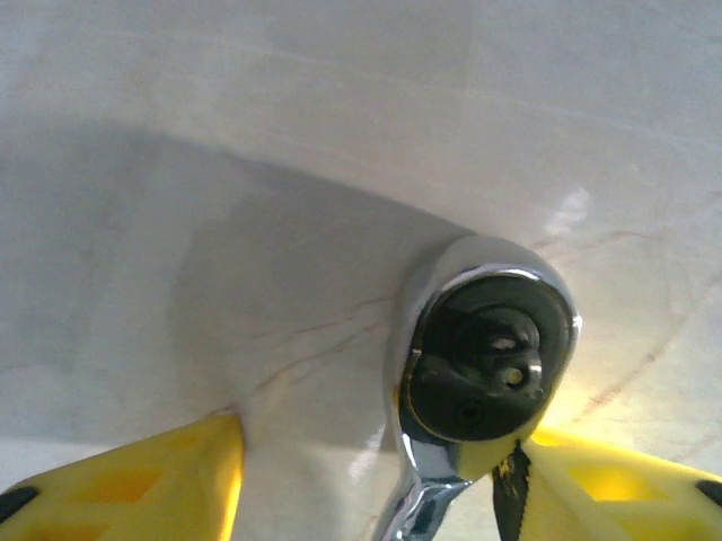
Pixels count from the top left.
What's the camera depth reading for the surface at (301, 349)?
A: 85 millimeters
B: 184 millimeters
A: 85 millimeters
Between the surface at (715, 247) and the surface at (654, 405), how far is it?
A: 34 millimeters
B: 248 millimeters
C: 66 millimeters
D: 128 millimeters
A: 34 millimeters
Taking depth into account, what's the distance between the surface at (301, 349) and the surface at (483, 230)?
A: 40 millimeters
B: 19 millimeters
C: 9 millimeters
D: 5 millimeters
A: 40 millimeters
I need to know if the surface at (406, 278) is closer than 60 millimeters to the camera.
A: No
B: Yes
A: No
What distance is there between the surface at (195, 123) and the surface at (406, 278)?
A: 25 millimeters
B: 9 millimeters
C: 15 millimeters
D: 43 millimeters
D: 43 millimeters
